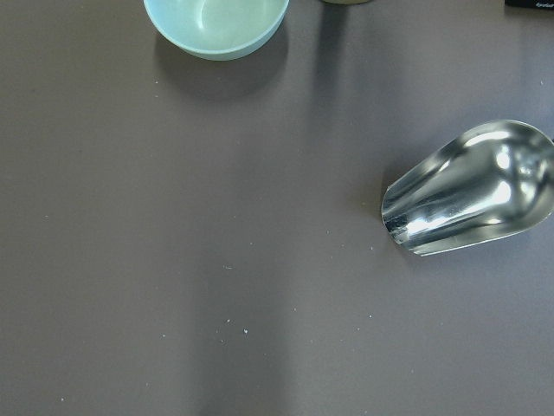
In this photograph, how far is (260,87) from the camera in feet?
1.310

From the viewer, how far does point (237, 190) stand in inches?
15.47

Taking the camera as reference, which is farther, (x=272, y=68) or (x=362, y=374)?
(x=272, y=68)

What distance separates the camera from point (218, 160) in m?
0.397

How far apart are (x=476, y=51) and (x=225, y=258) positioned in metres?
0.314

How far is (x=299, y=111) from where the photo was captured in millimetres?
394

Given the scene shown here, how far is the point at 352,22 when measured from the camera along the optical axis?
0.397m

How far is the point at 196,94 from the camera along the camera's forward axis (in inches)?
15.89

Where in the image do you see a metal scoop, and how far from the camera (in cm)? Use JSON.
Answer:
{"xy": [472, 190], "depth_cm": 35.3}

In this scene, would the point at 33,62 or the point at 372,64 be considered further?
the point at 33,62

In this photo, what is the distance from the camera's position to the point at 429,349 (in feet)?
1.207

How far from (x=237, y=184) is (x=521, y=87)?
286 millimetres

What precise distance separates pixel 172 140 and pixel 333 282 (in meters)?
0.211

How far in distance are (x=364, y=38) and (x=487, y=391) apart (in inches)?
13.78

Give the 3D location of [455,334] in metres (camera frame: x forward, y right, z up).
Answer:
(0.367, 0.163, -0.118)

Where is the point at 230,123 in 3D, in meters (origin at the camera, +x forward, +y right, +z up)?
(0.399, -0.047, 0.083)

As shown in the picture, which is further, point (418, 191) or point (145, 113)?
point (145, 113)

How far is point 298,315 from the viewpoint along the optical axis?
0.379 meters
